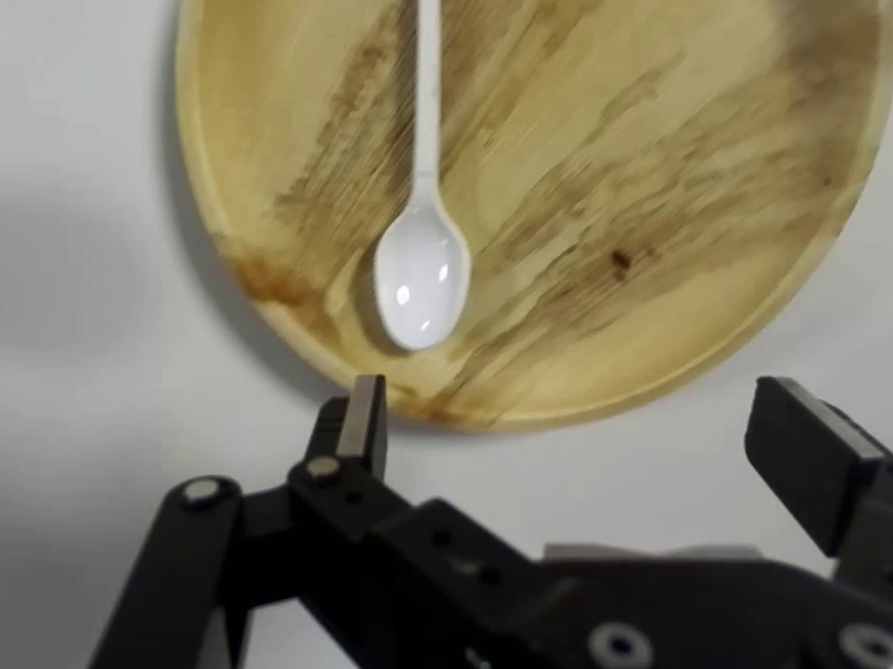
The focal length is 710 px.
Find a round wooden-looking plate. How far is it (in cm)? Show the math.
Location: (677, 153)
Endpoints: (195, 201), (857, 201)
Size in pixels = 857 - 195 = 662 px
Real size ≈ 24.9 cm
Distance = focal length × real size / size in pixels = 710 × 24.9 / 662 = 26.7 cm
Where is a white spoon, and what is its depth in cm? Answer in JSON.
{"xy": [423, 270], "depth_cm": 29.1}
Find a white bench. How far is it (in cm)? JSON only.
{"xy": [569, 484], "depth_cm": 37.3}
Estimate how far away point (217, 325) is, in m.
0.332
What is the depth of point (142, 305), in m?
0.326
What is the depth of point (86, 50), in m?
0.290
